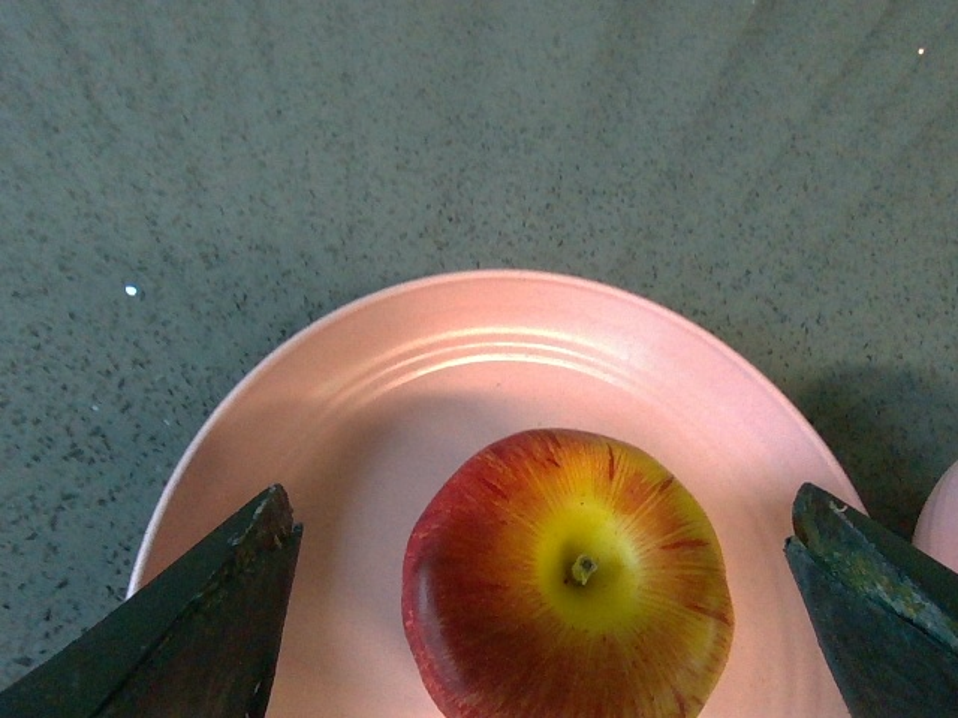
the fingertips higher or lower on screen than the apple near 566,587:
higher
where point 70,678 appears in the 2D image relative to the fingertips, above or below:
below
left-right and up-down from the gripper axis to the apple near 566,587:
0.8 cm to the right, then 2.3 cm down
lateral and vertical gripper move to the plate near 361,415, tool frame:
4.5 cm to the left, then 3.5 cm down
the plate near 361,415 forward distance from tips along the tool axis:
7.5 cm
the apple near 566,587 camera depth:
11.2 cm
